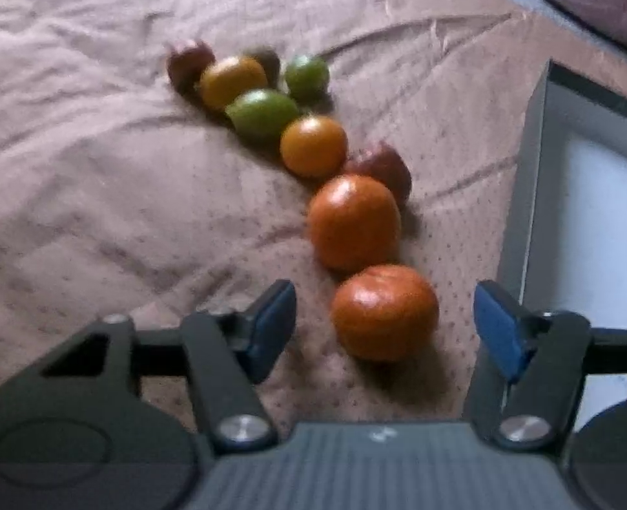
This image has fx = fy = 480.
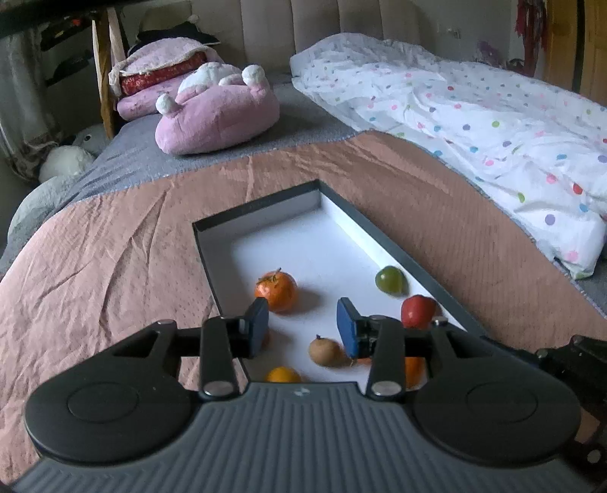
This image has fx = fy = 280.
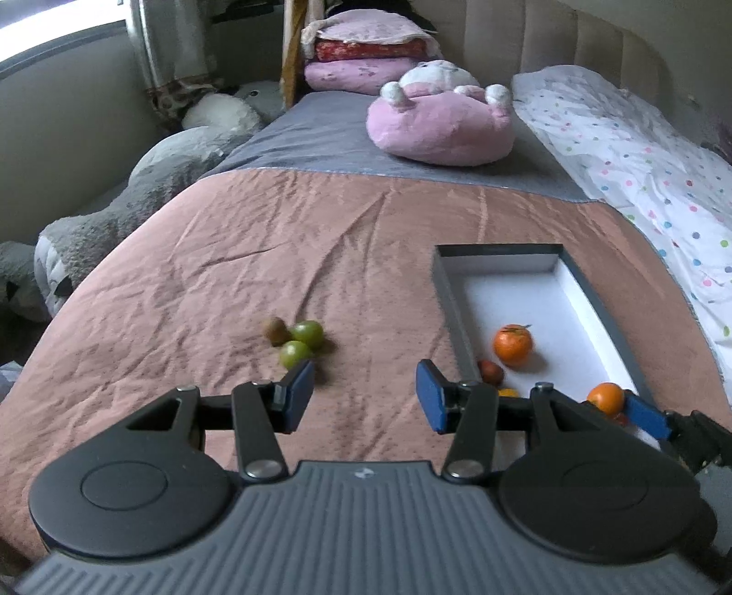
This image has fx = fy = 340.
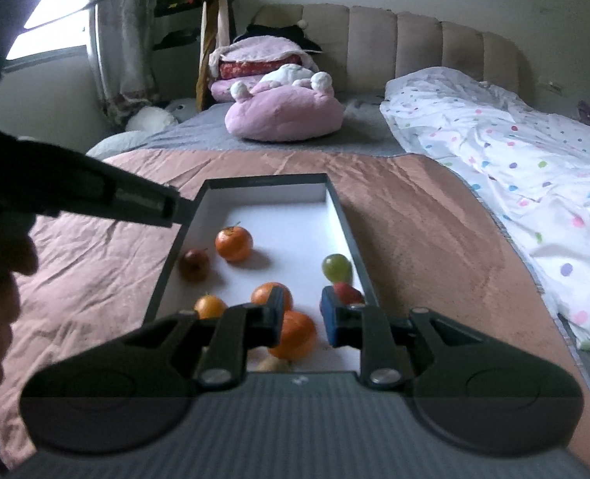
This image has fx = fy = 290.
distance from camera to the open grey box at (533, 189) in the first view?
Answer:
Measured from the camera, the open grey box at (533, 189) in the first view is 0.199 m away.
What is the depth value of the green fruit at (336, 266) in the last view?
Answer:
The distance between the lens and the green fruit at (336, 266) in the last view is 0.273 m.
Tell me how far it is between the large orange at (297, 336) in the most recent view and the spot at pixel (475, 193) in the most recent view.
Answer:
From the large orange at (297, 336) in the most recent view to the spot at pixel (475, 193) in the most recent view it is 0.429 m.
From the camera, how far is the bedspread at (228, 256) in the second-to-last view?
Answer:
The camera sees the bedspread at (228, 256) in the second-to-last view at a depth of 0.409 m.
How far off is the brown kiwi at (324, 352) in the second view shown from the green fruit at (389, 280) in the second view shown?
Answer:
The straight-line distance between the green fruit at (389, 280) in the second view shown and the brown kiwi at (324, 352) in the second view shown is 0.098 m.
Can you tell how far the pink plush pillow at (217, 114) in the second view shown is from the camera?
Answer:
The pink plush pillow at (217, 114) in the second view shown is at a depth of 0.526 m.
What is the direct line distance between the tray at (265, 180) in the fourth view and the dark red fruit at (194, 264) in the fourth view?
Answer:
The real-world distance between the tray at (265, 180) in the fourth view and the dark red fruit at (194, 264) in the fourth view is approximately 0.179 m.
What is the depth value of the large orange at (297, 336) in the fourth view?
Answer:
Seen from the camera, the large orange at (297, 336) in the fourth view lies at a depth of 0.195 m.
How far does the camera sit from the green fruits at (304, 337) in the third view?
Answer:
The camera's distance to the green fruits at (304, 337) in the third view comes out to 0.314 m.
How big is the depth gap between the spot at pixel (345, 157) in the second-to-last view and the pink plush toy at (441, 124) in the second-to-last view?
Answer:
The front-to-back separation from the pink plush toy at (441, 124) in the second-to-last view back to the spot at pixel (345, 157) in the second-to-last view is 0.093 m.
